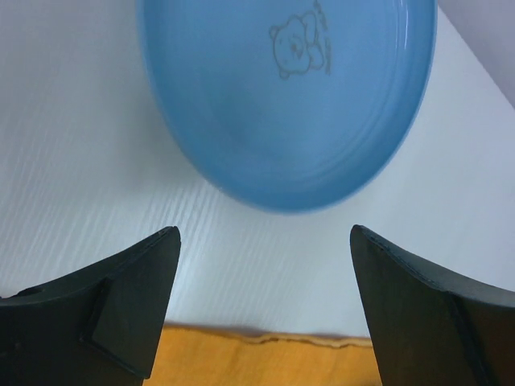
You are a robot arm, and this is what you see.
What's the lateral misalignment of the orange placemat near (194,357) relative to the jaws?
Answer: left by 4.8cm
side-to-side offset of the plate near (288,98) from fingertips
Answer: right by 1.5cm
what's the forward distance to the plate from the fingertips along the tool axis
Answer: 9.5cm
how far away is the orange placemat from the camera in this shot
Answer: 22.1cm
